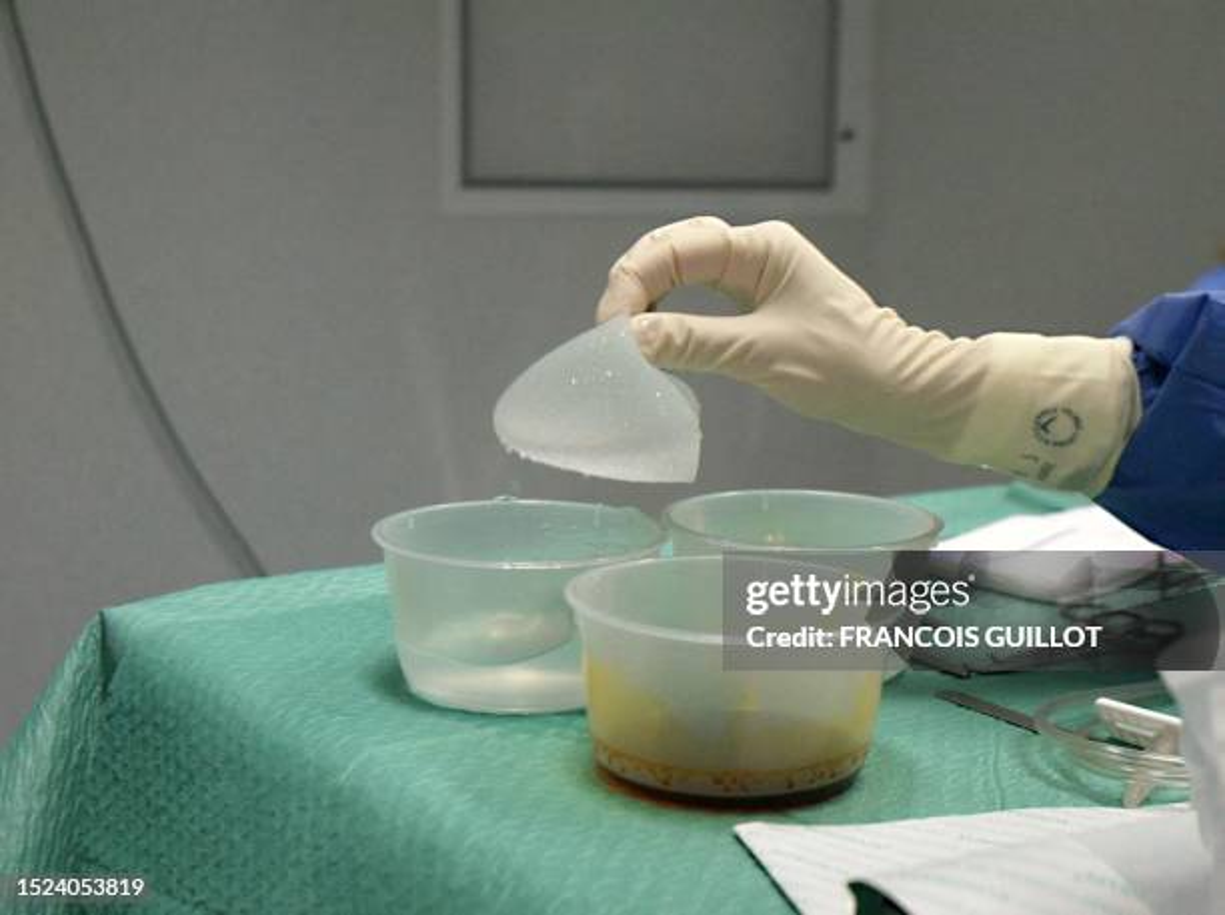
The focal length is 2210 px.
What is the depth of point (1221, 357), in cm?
95.0
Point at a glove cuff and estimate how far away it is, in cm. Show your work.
Location: (1049, 409)
Endpoints: (965, 421), (1137, 397)
Size in the image = √((1137 − 965)² + (421 − 397)²) = 174 px
Real size ≈ 7.8 cm
Depth = focal length × real size ÷ size in the image = 2210 × 7.8 ÷ 174 = 99.1 cm
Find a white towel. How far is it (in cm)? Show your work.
Location: (1051, 555)
Endpoints: (933, 557), (1169, 553)
Size in the image = √((1169 − 933)² + (557 − 553)²) = 236 px
Real size ≈ 11.7 cm
Depth = focal length × real size ÷ size in the image = 2210 × 11.7 ÷ 236 = 109.6 cm
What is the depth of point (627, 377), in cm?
91.7
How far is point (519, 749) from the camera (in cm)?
87.7
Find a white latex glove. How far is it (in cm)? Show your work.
Location: (877, 357)
Endpoints: (613, 269), (1125, 441)
Size in the image = √((1125 − 613)² + (441 − 269)²) = 540 px
Real size ≈ 24.2 cm
Depth = focal length × real size ÷ size in the image = 2210 × 24.2 ÷ 540 = 99.0 cm
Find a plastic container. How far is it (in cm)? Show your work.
Location: (699, 697)
Endpoints: (567, 597), (851, 777)
Size in the image = √((851 − 567)² + (777 − 597)²) = 336 px
Real size ≈ 12.6 cm
Depth = focal length × real size ÷ size in the image = 2210 × 12.6 ÷ 336 = 82.9 cm
